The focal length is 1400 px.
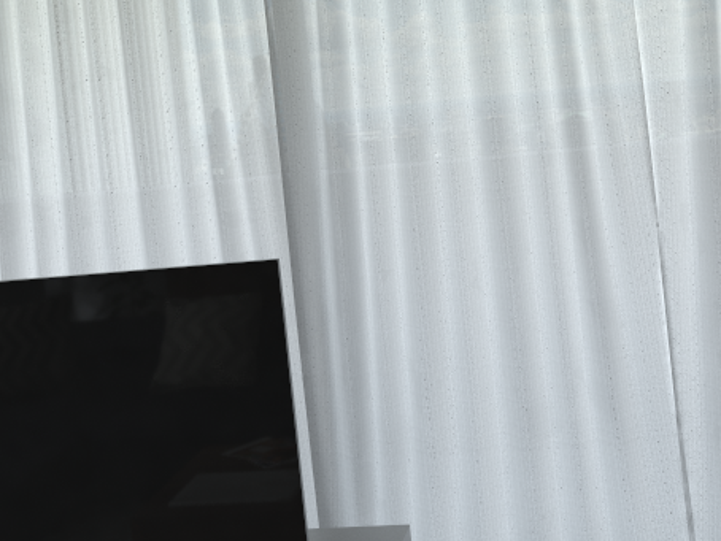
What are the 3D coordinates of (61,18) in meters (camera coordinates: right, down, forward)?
(-0.94, -0.79, 4.34)

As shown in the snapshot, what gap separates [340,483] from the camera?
4.41m

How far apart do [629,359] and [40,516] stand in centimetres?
185

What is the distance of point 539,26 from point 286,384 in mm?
1616

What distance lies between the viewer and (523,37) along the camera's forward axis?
4091mm

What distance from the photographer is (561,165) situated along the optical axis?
416 centimetres

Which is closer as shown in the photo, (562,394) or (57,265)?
(562,394)

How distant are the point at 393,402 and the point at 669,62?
1311 mm

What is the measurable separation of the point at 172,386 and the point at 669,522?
1841 millimetres

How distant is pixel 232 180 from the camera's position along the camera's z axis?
14.3 feet

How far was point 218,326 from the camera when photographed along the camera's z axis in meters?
3.00

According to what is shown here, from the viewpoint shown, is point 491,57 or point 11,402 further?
point 491,57

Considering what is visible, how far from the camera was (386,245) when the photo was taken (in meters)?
4.28

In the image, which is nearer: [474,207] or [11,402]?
[11,402]

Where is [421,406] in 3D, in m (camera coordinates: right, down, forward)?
(0.18, 0.40, 4.30)

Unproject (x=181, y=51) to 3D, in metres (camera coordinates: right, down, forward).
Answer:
(-0.56, -0.68, 4.32)

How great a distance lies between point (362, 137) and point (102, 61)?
87 centimetres

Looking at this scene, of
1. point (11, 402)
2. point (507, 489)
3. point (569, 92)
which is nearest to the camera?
point (11, 402)

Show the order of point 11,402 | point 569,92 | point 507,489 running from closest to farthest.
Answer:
point 11,402 < point 569,92 < point 507,489

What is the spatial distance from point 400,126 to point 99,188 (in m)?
1.00

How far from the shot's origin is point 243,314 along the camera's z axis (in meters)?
2.98

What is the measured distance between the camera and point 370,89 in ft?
13.8

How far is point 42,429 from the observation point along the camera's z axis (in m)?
3.11
